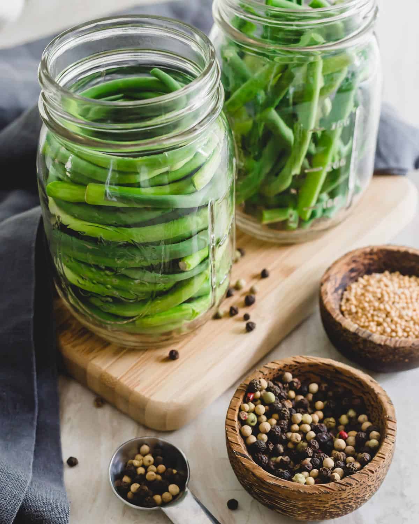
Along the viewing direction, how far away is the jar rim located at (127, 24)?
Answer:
495 millimeters
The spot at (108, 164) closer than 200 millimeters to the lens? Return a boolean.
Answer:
false
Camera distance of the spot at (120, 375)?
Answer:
518 millimeters
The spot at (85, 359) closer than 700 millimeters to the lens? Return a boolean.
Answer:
true
